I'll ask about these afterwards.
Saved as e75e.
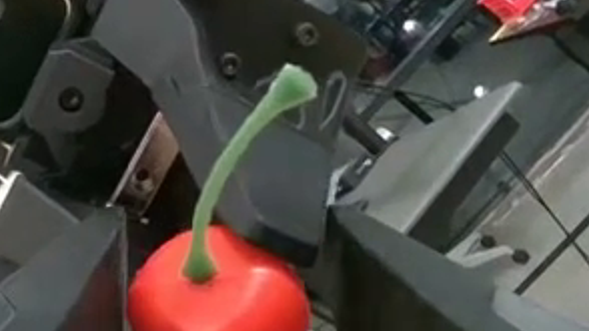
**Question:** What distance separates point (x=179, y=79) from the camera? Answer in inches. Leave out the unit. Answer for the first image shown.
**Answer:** 4.9

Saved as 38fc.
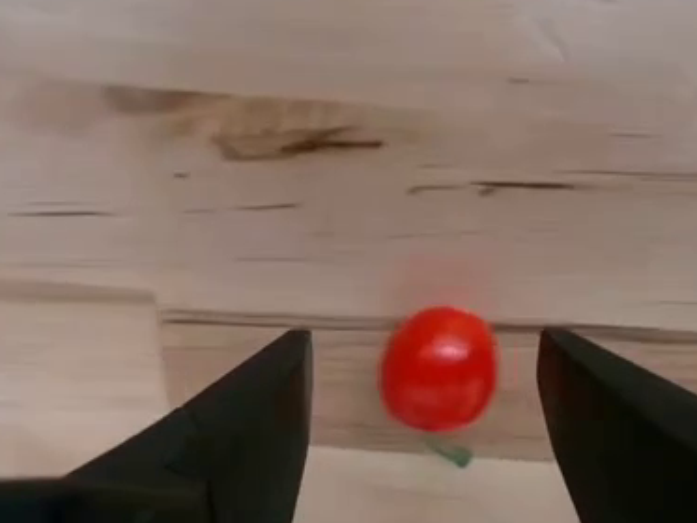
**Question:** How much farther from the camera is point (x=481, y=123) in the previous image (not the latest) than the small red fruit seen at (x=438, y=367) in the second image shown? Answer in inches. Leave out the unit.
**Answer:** 41.1

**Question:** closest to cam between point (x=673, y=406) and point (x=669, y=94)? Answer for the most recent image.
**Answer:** point (x=673, y=406)

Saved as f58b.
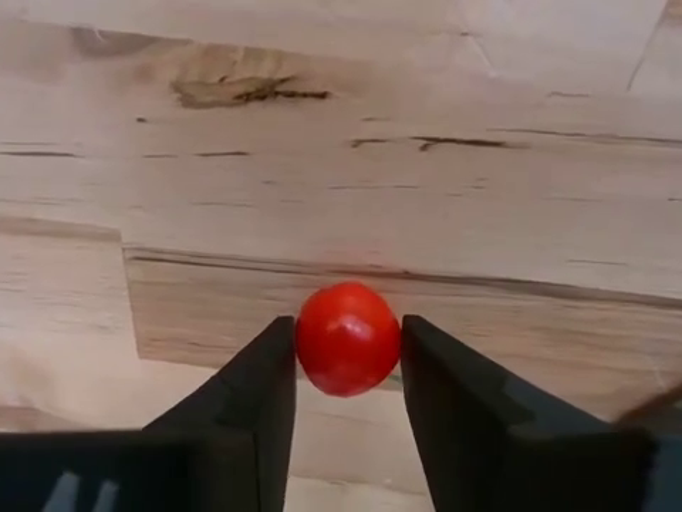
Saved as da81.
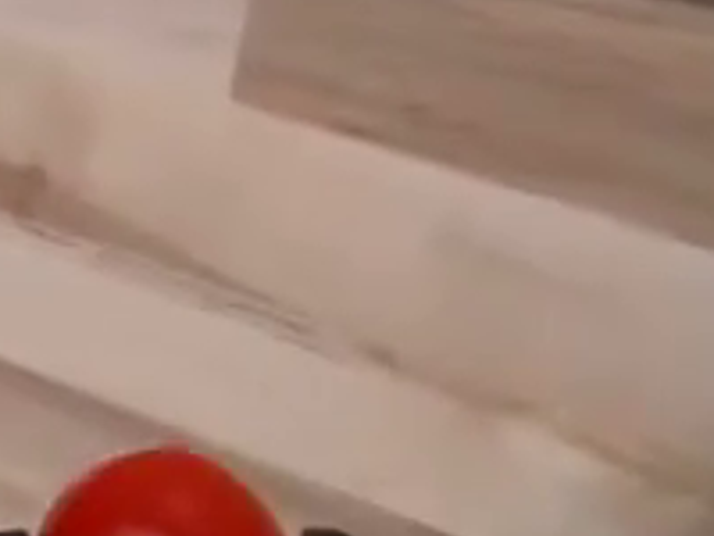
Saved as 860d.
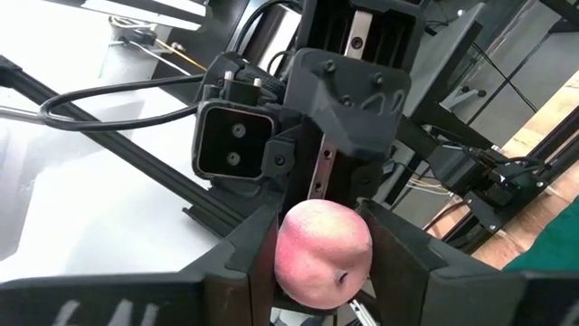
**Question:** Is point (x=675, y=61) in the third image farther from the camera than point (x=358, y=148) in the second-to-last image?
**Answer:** nope

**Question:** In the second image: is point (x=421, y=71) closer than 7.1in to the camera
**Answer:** yep

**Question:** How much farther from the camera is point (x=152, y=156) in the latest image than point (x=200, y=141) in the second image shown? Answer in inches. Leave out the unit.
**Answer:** 20.2

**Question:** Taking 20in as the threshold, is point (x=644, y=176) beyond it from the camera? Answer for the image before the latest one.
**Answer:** nope

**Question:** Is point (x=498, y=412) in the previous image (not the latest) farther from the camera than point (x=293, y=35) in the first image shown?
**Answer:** yep

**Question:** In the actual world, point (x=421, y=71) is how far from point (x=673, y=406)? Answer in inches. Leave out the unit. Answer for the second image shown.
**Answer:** 2.5

